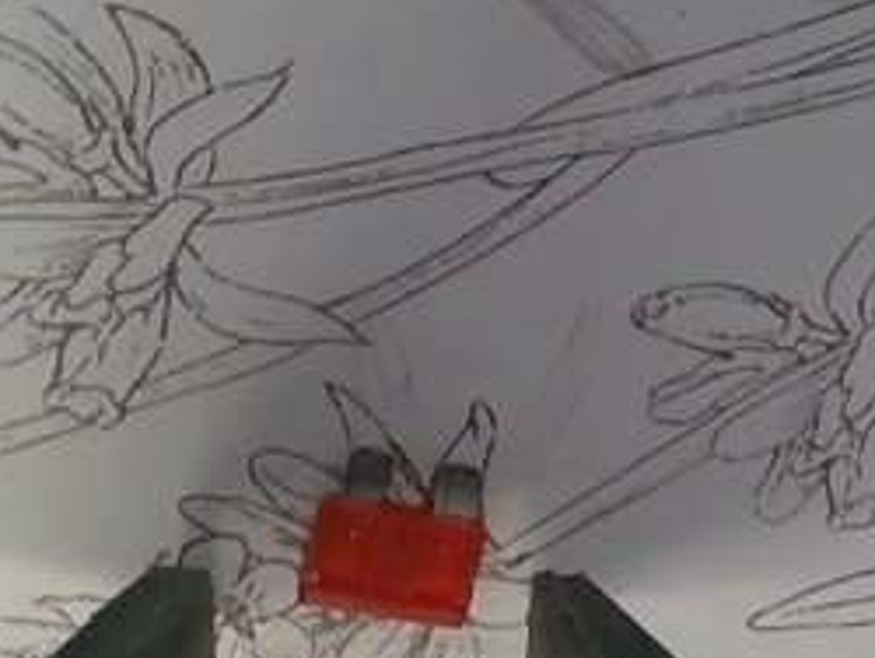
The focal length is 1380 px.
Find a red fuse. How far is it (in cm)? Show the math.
Position in the image: (383, 554)
Edge pixels: (312, 523), (481, 552)
Apparent size = √((481 - 312)² + (552 - 523)²) = 171 px
Actual size ≈ 1.8 cm
Distance = focal length · actual size / apparent size = 1380 · 1.8 / 171 = 14.5 cm
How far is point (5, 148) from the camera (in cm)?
12.8
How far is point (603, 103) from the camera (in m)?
0.13
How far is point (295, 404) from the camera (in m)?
0.14
